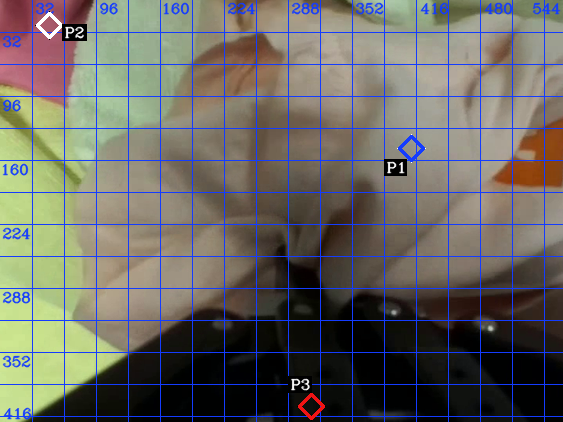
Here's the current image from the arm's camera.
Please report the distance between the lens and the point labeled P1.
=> 0.133 m
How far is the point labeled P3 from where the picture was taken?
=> 0.090 m
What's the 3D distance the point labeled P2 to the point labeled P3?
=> 0.240 m
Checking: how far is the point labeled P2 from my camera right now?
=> 0.263 m
